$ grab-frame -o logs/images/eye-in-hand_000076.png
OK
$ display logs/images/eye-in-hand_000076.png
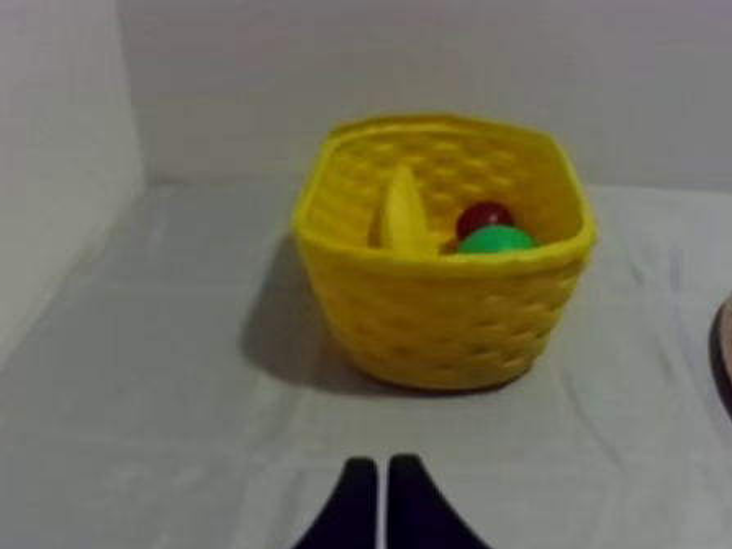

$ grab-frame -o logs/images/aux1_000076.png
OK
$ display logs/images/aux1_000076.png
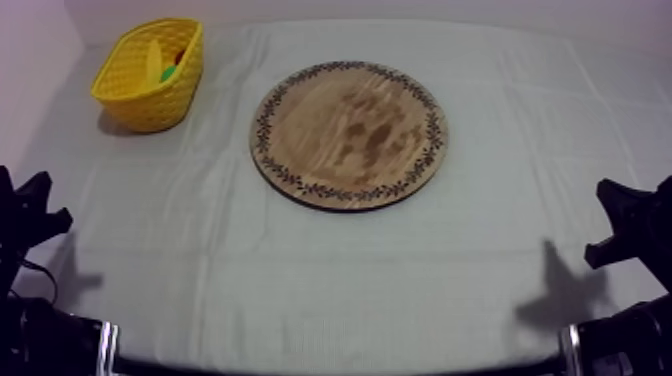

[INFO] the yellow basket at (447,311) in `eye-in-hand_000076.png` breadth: 169 millimeters
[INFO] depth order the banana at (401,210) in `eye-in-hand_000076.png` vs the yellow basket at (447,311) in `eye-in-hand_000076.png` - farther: The banana
